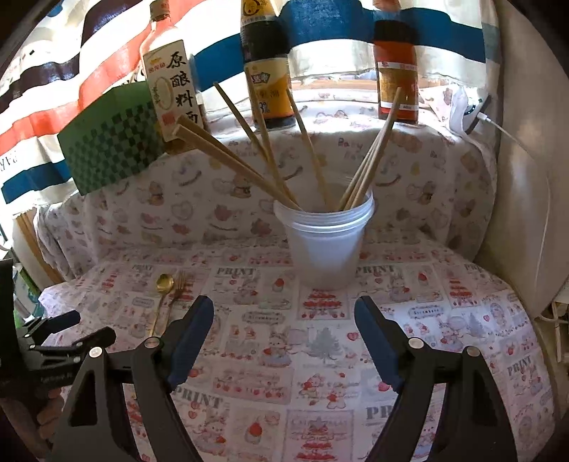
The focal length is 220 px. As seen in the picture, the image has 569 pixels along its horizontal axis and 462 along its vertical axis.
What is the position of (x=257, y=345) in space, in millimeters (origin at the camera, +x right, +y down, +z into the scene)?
(-26, 102, 192)

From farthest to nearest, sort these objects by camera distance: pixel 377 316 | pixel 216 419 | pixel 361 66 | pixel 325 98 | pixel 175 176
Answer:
pixel 325 98 > pixel 175 176 > pixel 361 66 > pixel 216 419 > pixel 377 316

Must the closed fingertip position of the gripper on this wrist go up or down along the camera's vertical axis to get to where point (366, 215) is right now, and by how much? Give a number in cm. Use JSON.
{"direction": "up", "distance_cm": 5.8}

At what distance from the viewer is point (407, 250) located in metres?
0.266

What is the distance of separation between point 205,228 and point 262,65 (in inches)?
9.63

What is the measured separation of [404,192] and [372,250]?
9.3cm

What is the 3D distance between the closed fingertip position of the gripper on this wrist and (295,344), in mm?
87

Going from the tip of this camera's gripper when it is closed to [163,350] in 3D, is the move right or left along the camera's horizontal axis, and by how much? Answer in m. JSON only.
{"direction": "left", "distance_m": 0.047}

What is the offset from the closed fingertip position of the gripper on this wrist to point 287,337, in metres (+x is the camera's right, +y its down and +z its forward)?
(0.002, 0.058, 0.067)

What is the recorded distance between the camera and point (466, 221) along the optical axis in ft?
0.921

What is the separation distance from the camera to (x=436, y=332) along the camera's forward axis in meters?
0.167

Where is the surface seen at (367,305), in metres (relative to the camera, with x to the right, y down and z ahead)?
(0.041, 0.033, 0.099)

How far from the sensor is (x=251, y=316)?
220 mm

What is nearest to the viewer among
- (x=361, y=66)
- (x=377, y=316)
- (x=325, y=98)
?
(x=377, y=316)

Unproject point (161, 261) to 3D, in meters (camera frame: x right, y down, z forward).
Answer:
(-0.201, 0.035, 0.314)

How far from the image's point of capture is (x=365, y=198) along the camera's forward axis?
201 mm

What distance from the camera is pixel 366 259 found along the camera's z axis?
263mm

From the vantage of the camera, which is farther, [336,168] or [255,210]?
[255,210]

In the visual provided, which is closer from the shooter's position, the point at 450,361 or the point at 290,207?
the point at 450,361

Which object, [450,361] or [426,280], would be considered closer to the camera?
[450,361]

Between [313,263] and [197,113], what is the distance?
23.8cm

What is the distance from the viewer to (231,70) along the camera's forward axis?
234 millimetres

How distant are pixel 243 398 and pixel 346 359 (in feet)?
0.320

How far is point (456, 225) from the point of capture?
288 mm

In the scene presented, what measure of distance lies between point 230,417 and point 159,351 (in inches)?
5.02

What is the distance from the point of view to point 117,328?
210 millimetres

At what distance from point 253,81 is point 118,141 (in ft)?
0.638
